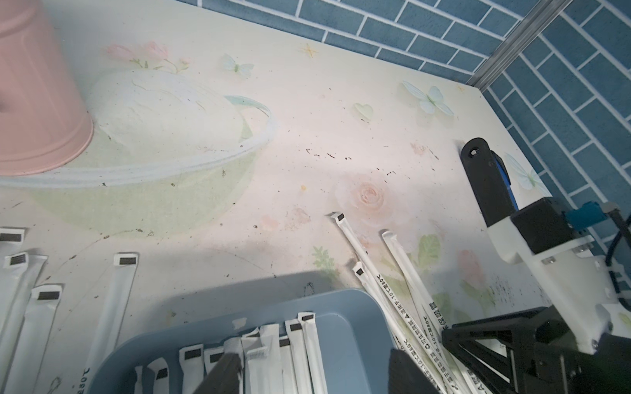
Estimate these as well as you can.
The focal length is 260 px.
Operator: How far is the spot at [209, 27] located from the spot at [366, 120]? [cm]
Robot: Close to 25.5 cm.
Operator: What's the length of the vector from the spot at [97, 305] to the spot at [237, 225]? [cm]
Robot: roughly 11.0 cm
Operator: Give me the depth of the spot at [366, 120]. [cm]
Robot: Close to 40.5 cm.
Operator: Between the spot at [526, 200] and the spot at [26, 249], how far is it? [cm]
Robot: I'd say 65.3 cm.
